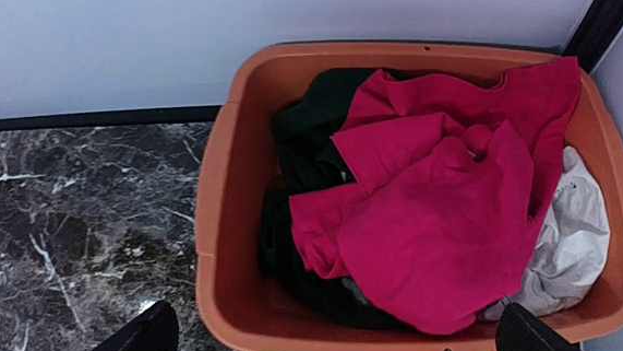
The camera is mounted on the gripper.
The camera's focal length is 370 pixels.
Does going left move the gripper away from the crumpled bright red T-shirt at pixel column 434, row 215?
Yes
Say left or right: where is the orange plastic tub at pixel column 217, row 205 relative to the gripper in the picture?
Left
